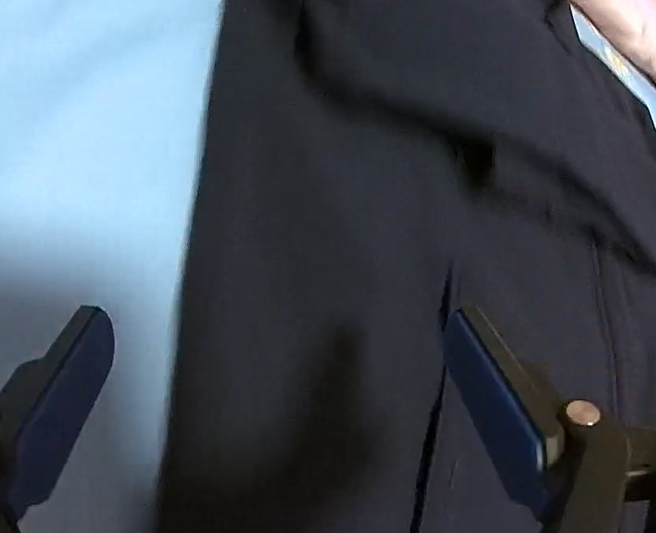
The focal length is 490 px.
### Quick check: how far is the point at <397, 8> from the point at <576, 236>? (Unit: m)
roughly 0.194 m

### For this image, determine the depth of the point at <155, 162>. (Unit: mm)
It's 161 mm away.

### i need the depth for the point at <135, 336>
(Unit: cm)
Maybe 14.1 cm.

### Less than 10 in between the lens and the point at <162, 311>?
yep

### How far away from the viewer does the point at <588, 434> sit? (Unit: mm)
The camera is 73 mm from the point at <588, 434>.

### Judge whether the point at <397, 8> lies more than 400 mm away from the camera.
nope

